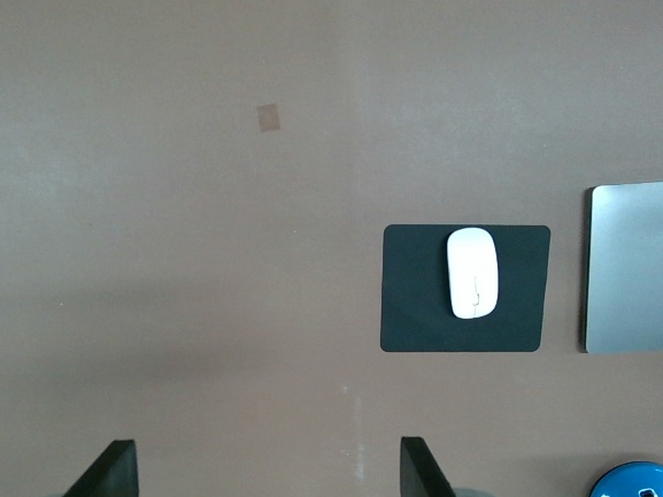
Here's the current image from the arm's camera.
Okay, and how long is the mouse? roughly 10.9 cm
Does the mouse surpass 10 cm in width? nope
